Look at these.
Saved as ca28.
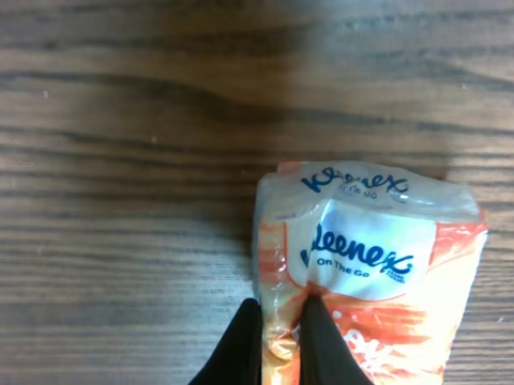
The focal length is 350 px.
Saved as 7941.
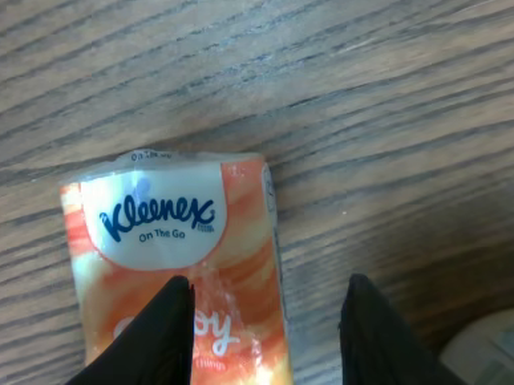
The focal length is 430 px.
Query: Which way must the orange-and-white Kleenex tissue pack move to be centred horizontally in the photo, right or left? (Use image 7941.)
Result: right
